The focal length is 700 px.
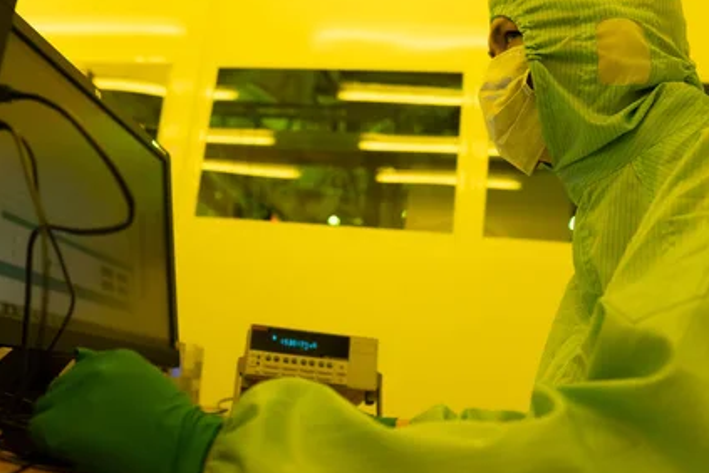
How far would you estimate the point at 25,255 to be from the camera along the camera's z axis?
0.85m

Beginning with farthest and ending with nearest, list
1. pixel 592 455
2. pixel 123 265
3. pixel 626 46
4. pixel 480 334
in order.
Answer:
pixel 480 334 > pixel 123 265 > pixel 626 46 > pixel 592 455

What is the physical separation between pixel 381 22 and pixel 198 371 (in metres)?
1.57

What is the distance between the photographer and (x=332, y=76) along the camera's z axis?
2677 millimetres

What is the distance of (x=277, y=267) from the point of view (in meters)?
2.49

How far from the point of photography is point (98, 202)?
3.56 feet

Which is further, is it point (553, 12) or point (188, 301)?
point (188, 301)

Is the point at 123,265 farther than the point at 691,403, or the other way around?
the point at 123,265

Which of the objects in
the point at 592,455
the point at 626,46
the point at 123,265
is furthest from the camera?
the point at 123,265

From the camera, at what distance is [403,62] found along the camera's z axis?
8.57 ft

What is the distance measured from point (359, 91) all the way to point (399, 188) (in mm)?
418

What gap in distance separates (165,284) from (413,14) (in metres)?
1.71

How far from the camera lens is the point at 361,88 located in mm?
2644

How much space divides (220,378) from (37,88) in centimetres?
164

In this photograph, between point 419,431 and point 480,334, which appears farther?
point 480,334

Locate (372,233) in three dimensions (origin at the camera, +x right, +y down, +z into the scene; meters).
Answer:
(0.06, -0.01, 2.46)

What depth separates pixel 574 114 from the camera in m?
0.94

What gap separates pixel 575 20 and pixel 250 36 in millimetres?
2007

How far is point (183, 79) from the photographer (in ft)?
8.93

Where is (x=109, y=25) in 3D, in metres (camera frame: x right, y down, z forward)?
(-1.01, -0.87, 2.87)

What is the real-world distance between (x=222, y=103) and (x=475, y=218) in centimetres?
107

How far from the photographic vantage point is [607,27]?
3.05 ft

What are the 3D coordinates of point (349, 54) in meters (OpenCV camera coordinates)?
(-0.02, -0.69, 2.67)
